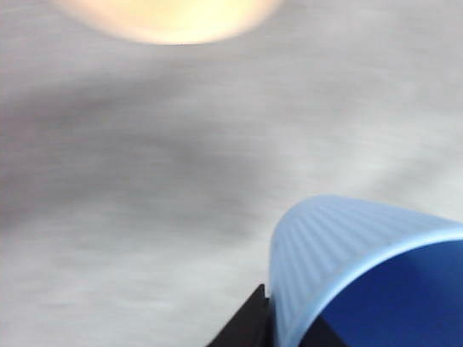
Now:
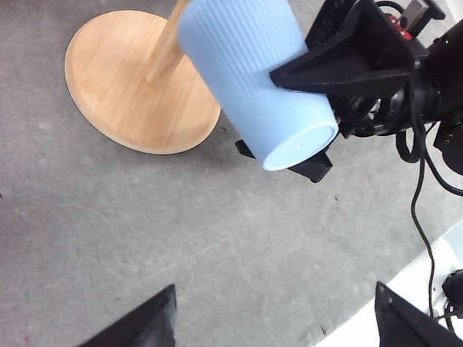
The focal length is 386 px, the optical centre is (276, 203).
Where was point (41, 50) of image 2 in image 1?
out of view
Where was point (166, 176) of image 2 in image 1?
[143, 88]
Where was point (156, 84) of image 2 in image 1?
out of view
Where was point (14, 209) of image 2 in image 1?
out of view
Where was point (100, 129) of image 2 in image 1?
out of view
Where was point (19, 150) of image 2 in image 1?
out of view
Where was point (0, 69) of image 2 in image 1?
out of view
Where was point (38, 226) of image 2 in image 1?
out of view
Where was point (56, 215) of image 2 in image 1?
out of view
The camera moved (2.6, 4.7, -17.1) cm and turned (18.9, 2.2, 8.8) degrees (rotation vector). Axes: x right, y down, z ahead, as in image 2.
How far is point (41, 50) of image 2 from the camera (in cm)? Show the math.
Same point in image 1: out of view, so can't triangulate
Estimated depth ≈ 35.0 cm
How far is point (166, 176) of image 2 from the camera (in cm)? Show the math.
Same point in image 1: (143, 88)
Lens distortion: small
Without the rotation = (143, 88) rotated by (-18.9, -2.2, -8.8) degrees = (125, 240)
Disparity in y = 240 − 176 = 64 px
Pixels from centre = 240 − 203 = 37 px
Depth = (focal length × move down − pixels from centre × move ahead) ÷ disparity = (386 × 4.7 − 37 × (-17.1)) ÷ 64 = (1814.2 − (-632.7)) ÷ 64 = 2446.9 ÷ 64 = 38.2 cm
